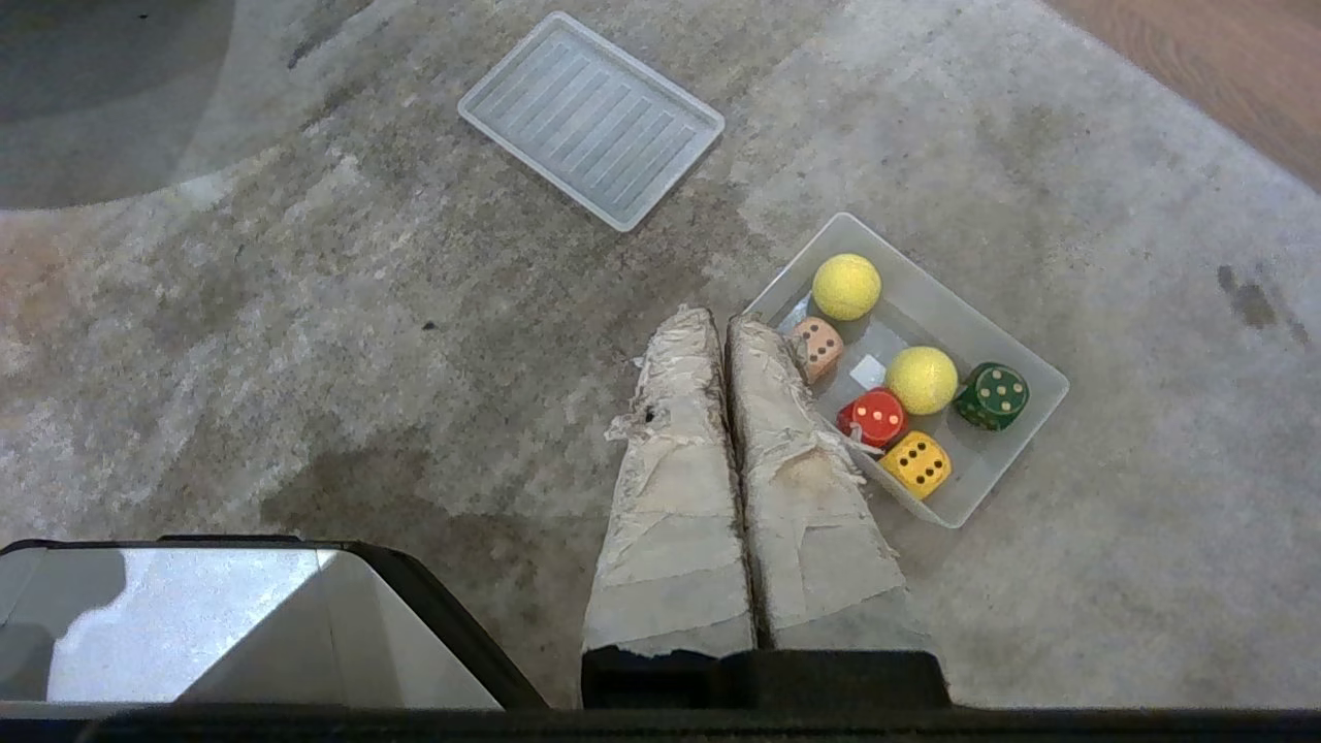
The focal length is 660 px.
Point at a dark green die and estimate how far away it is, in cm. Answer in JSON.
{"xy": [993, 398], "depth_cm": 59.9}
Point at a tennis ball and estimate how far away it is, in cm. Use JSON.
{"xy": [846, 282], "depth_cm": 62.5}
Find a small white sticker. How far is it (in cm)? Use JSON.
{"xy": [869, 373], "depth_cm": 65.7}
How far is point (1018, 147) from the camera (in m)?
0.720
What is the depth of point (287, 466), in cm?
67.0
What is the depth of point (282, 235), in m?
0.742
